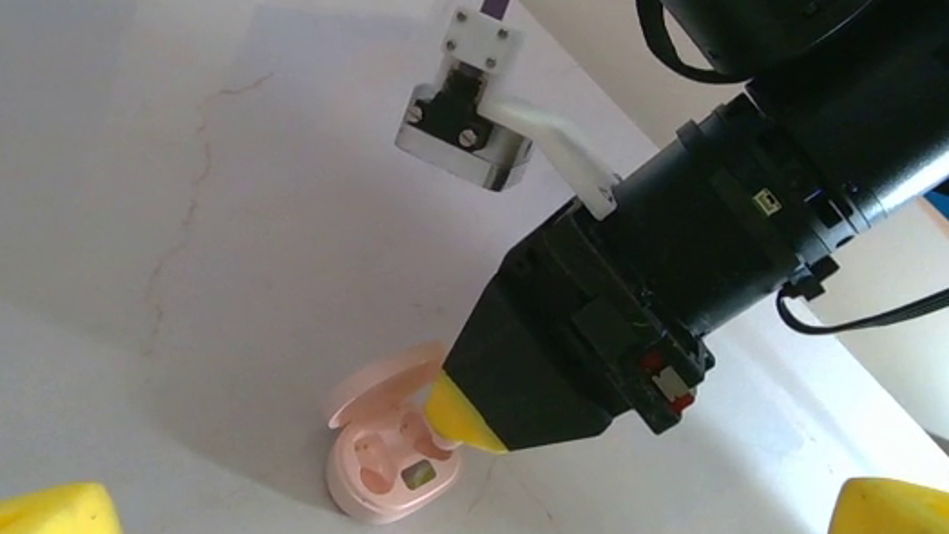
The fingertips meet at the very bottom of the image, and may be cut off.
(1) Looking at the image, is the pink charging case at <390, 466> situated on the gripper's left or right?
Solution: left
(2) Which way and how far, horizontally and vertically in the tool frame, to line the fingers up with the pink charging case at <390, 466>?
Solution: 3cm left / 12cm down
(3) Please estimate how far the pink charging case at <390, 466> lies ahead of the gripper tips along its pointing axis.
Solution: 14cm
